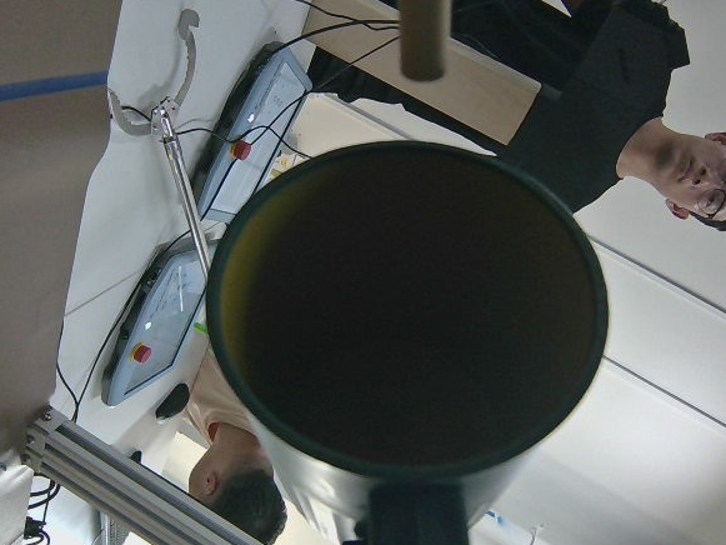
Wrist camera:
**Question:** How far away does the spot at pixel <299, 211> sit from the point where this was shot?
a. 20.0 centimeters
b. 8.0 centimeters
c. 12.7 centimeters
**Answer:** c

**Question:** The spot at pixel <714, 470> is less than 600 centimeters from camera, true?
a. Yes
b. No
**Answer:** a

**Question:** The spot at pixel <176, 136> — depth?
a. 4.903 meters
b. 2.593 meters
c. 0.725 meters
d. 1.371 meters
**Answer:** c

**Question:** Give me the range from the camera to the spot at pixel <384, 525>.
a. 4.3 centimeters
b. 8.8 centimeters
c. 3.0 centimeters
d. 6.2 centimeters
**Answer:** b

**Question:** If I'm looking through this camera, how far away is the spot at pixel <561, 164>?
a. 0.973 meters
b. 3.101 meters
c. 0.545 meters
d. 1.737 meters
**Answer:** a

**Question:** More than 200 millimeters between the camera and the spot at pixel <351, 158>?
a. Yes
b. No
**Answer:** b

